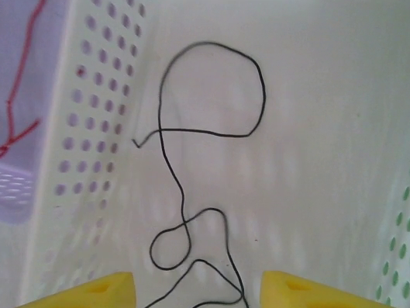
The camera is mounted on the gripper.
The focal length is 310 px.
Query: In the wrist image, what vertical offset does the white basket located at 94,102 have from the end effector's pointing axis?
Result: 25 millimetres up
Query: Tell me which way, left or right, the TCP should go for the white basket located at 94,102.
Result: left
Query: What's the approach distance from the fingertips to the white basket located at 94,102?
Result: 135 millimetres
